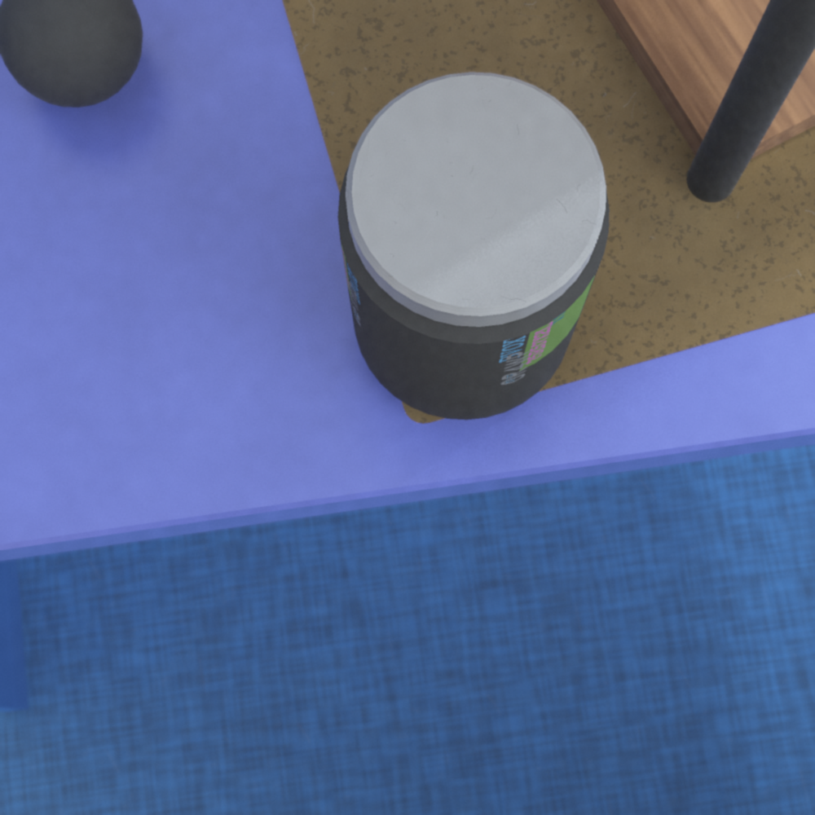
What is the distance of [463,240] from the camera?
41.2 cm

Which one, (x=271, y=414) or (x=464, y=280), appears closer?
(x=464, y=280)

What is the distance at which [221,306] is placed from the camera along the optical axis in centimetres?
54.7

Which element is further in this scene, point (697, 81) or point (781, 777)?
point (781, 777)

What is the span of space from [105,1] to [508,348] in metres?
0.22

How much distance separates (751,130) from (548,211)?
0.383ft

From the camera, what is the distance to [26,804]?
138.6cm

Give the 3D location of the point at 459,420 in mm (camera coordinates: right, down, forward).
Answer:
(20, 5, 535)

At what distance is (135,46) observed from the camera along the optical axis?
1.767 feet

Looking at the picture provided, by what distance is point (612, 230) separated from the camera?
1.813 feet

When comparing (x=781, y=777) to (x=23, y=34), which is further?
(x=781, y=777)

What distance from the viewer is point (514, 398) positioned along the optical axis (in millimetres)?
513

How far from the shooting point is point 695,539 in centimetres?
144.3

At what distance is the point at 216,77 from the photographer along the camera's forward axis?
570mm

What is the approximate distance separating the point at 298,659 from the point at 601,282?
943 millimetres

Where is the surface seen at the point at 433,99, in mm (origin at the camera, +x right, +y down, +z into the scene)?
(8, -95, 423)

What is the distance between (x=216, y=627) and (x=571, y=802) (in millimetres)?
406
